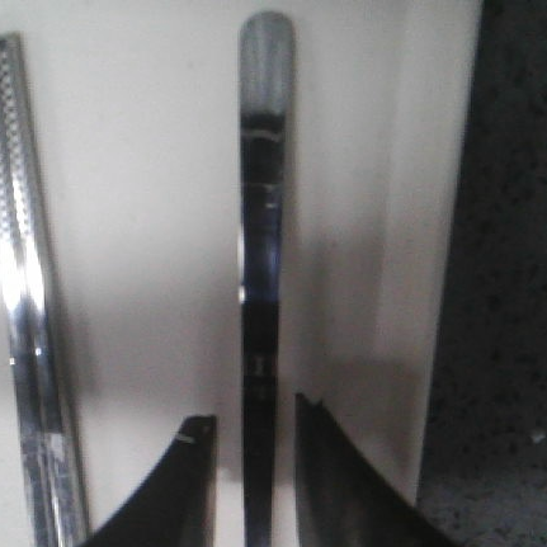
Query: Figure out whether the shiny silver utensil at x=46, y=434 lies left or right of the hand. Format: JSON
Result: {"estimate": "left"}
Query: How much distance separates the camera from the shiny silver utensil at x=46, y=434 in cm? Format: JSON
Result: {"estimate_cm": 13.3}
